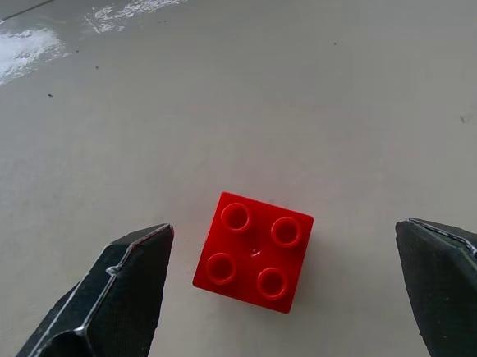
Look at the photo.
1. Is the width of the small red studded plastic cube at pixel (255,252) above 20 mm?
yes
2. depth of the small red studded plastic cube at pixel (255,252)
104 mm
